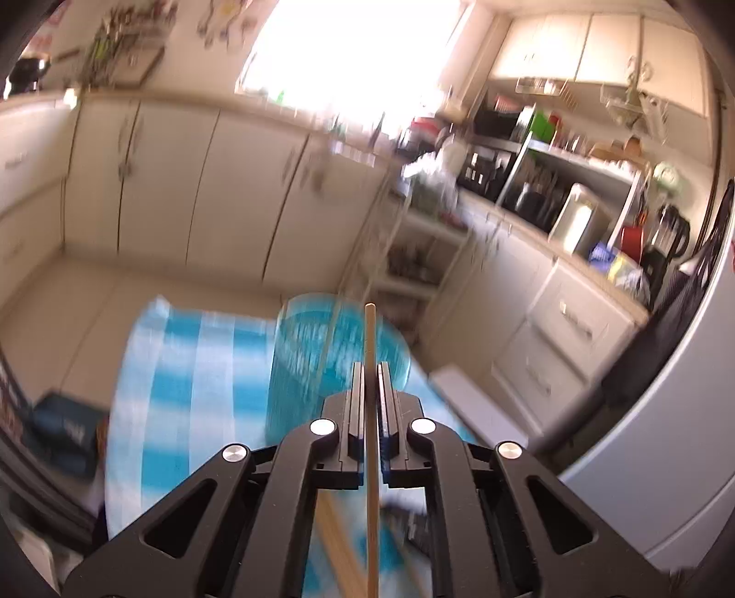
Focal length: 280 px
Prompt: What's the camera's distance to the spot at [421, 308]? Roughly is fine.
Response: The spot at [421, 308] sits about 53 in away.

Prompt: What's the camera's distance to the spot at [331, 198]? Roughly is fine.
Response: The spot at [331, 198] sits about 41 in away.

Prompt: What's the camera's distance to the open shelf rack @ [413, 257]? Roughly is fine.
Response: The open shelf rack @ [413, 257] sits about 49 in away.

Prompt: What's the camera's distance to the spot at [266, 353]? Roughly is fine.
Response: The spot at [266, 353] sits about 16 in away.

Prompt: What's the camera's distance to the spot at [516, 135]? Roughly is fine.
Response: The spot at [516, 135] sits about 46 in away.

Prompt: What's the camera's distance to the spot at [241, 204]? Roughly is fine.
Response: The spot at [241, 204] sits about 40 in away.

Prompt: What's the distance from my viewpoint to the spot at [487, 239]? Roughly is fine.
Response: Roughly 42 in from the viewpoint.

Prompt: Where along the depth axis is the spot at [584, 215], counting from the camera? Roughly is fine.
Response: About 34 in from the camera.

